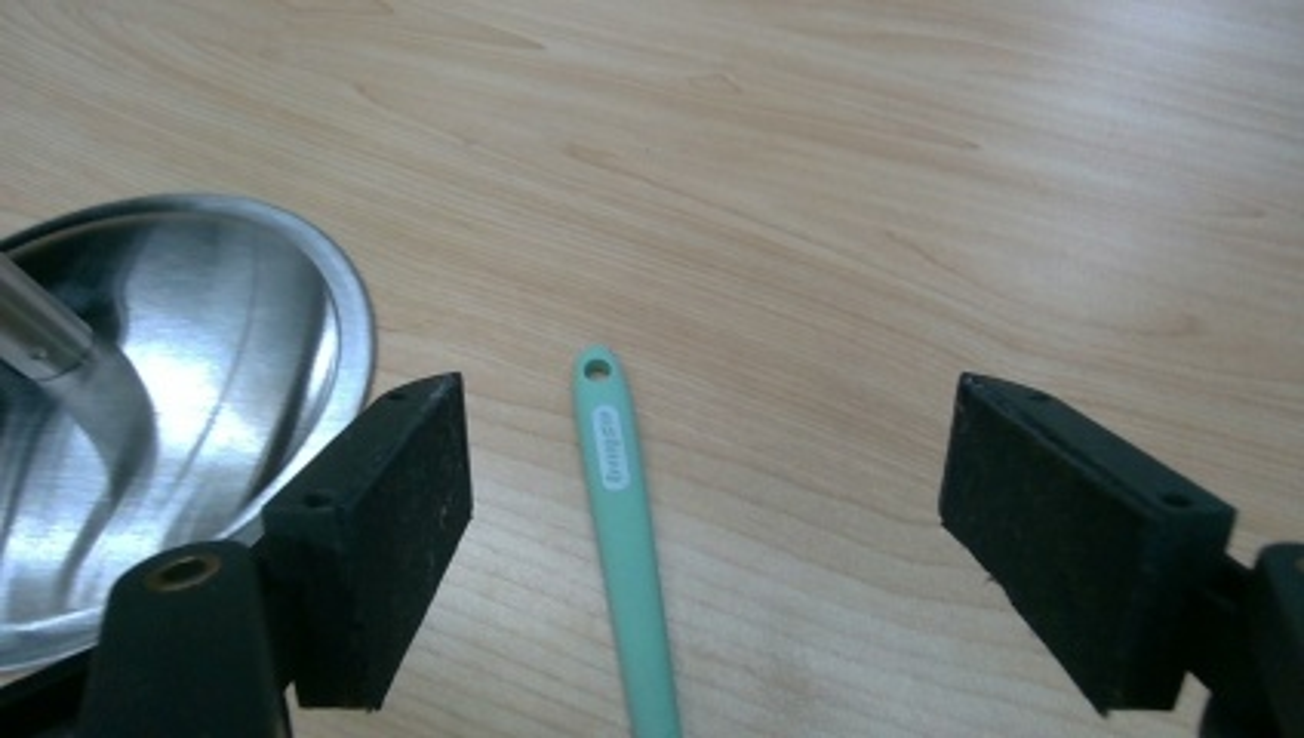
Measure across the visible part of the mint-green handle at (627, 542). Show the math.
Physical size ≈ 1.3 cm
Edge pixels: (600, 547), (652, 538)
Apparent size = √((652 − 600)² + (547 − 538)²) = 53 px
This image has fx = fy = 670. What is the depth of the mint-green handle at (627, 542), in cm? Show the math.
Depth = focal length × physical size / apparent size = 670 × 1.3 / 53 = 16.4 cm
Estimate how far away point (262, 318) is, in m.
0.196
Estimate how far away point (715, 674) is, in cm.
15.1
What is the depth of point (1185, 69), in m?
0.278
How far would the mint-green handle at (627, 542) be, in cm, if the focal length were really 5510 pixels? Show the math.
Depth = focal length × physical size / apparent size = 5510 × 1.3 / 53 = 135.2 cm
